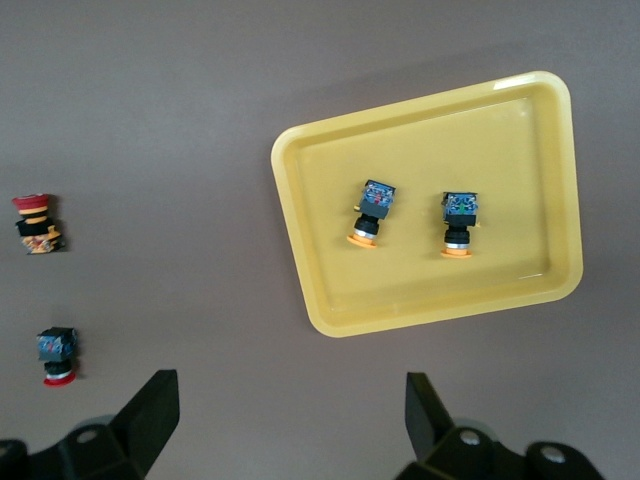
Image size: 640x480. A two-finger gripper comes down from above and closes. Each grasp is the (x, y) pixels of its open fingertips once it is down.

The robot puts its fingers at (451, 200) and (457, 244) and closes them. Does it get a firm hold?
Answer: No

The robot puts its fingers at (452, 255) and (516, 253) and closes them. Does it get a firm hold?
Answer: No

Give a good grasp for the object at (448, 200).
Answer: [[431, 222], [477, 223]]

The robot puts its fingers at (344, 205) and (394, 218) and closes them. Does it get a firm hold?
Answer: Yes

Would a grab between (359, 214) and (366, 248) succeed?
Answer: No

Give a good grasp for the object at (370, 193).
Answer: [[347, 202], [390, 219]]

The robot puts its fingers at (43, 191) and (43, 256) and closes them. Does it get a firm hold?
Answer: Yes

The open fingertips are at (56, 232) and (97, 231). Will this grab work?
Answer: No

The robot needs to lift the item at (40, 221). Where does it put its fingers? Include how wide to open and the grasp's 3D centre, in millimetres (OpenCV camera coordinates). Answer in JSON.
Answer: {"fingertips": [[37, 190], [38, 255]], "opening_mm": 90, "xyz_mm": [-381, -24, 514]}

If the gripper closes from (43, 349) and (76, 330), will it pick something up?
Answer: Yes

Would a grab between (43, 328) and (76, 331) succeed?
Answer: Yes

